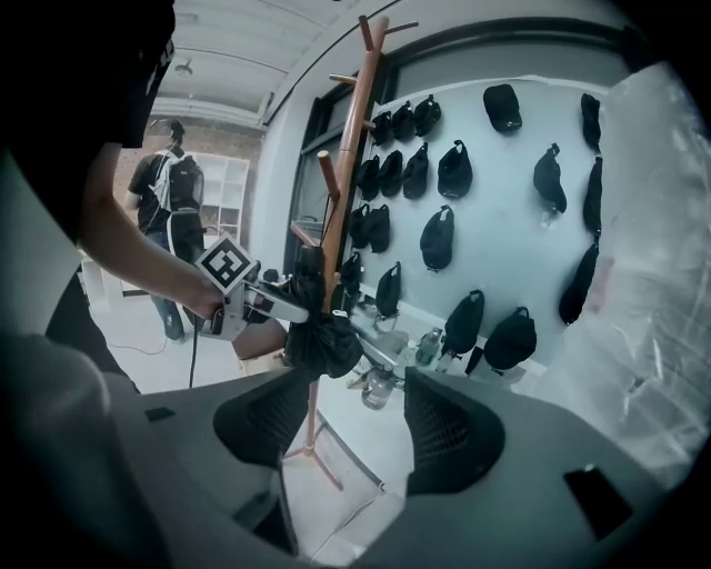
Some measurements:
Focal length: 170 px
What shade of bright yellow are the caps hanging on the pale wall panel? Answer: The caps hanging there are not yellow; they are black or very dark.
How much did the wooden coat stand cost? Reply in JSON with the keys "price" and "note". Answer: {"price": null, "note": "The photo can't show what the coat stand cost."}
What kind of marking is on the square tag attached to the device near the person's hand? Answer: It has a blocky black-and-white pattern, like a fiducial marker.
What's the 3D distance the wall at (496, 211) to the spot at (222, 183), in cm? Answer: 275.2 centimeters
